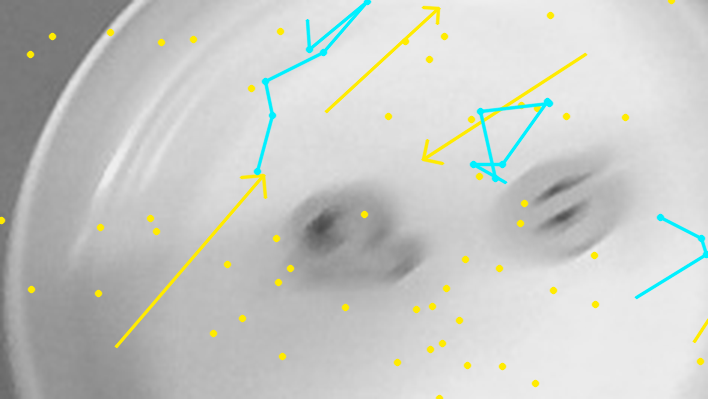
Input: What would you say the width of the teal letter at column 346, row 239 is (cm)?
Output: 2.9
